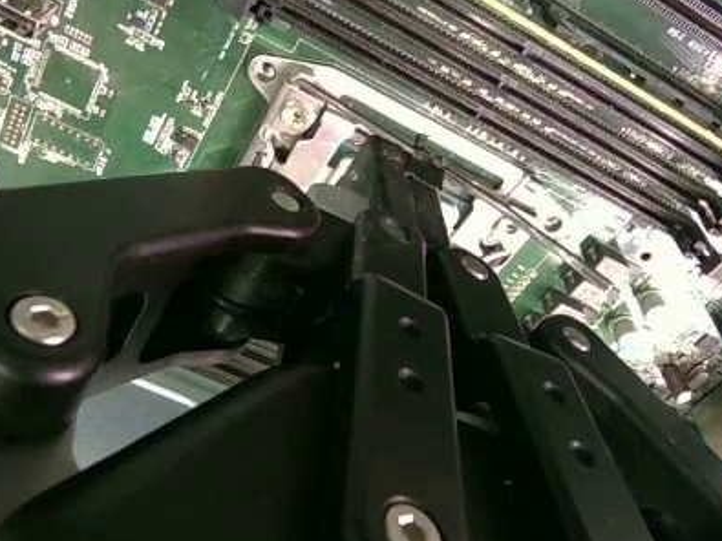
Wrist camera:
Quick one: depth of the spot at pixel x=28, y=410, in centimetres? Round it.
Estimated at 7cm.
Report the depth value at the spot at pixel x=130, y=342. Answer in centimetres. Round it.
10cm from the camera.
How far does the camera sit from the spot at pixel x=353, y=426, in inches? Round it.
Roughly 3in.
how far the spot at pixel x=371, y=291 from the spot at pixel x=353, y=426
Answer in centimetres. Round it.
That's roughly 3cm.
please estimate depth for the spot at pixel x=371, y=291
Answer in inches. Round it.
4in, roughly.
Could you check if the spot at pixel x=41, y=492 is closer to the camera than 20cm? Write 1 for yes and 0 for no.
1
